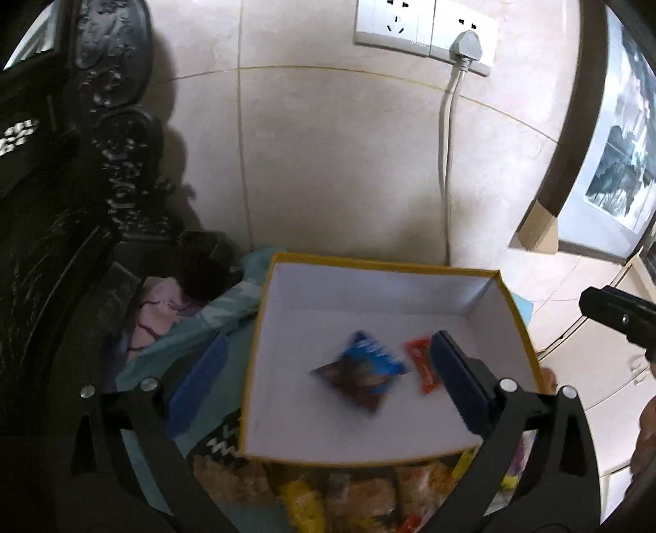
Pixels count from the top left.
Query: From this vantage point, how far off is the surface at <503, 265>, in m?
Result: 0.43 m
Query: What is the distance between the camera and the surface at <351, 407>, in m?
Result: 0.27 m
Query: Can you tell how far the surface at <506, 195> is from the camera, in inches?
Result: 13 in
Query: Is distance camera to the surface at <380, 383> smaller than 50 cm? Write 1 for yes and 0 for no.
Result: 1
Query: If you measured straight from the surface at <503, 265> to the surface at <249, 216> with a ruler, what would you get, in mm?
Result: 496 mm
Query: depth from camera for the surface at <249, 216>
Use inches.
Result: 15 in
